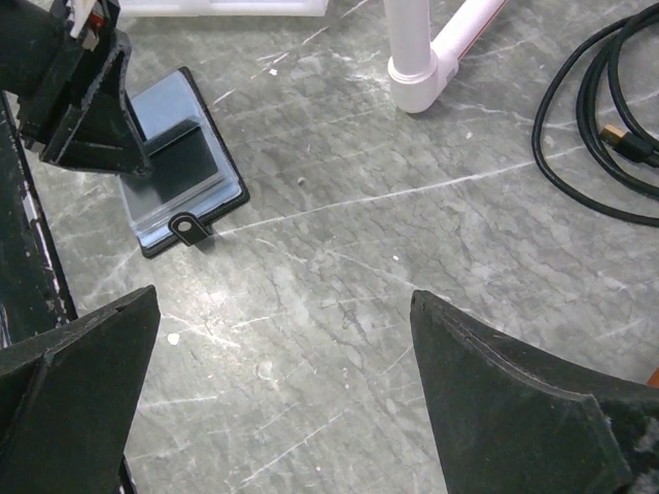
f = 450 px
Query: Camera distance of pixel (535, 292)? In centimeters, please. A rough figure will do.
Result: Around 30 cm
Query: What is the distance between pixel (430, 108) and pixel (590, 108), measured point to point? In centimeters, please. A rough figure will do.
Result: Around 11 cm
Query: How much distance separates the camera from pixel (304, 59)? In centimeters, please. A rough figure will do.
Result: Around 39 cm
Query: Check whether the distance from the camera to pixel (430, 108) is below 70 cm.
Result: Yes
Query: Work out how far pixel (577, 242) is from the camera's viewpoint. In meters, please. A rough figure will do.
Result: Around 0.30 m
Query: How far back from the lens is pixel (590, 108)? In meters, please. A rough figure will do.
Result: Around 0.32 m
